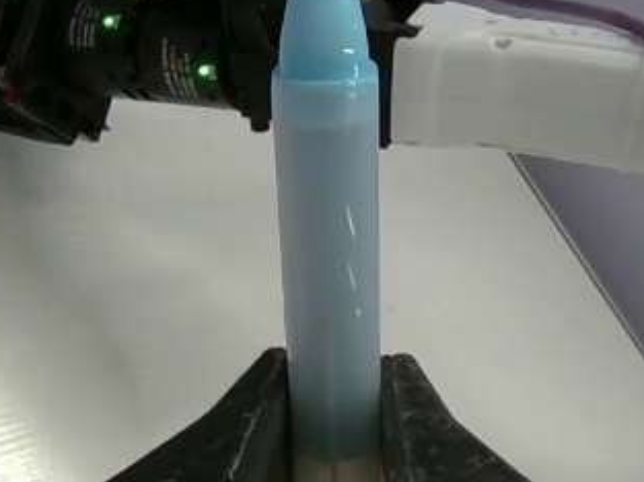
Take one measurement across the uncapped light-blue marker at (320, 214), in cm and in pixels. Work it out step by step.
Actual size: about 1.3 cm
Opposite edges: (281, 215), (378, 213)
Size in the image = sqrt((378 - 281)^2 + (215 - 213)^2) = 97 px
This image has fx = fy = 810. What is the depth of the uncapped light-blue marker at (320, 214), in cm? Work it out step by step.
Depth = focal length * actual size / size in the image = 810 * 1.3 / 97 = 10.9 cm
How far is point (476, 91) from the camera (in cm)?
36.4
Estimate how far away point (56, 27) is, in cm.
42.2
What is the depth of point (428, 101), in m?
0.368
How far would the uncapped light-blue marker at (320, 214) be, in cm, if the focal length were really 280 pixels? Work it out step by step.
Depth = focal length * actual size / size in the image = 280 * 1.3 / 97 = 3.8 cm
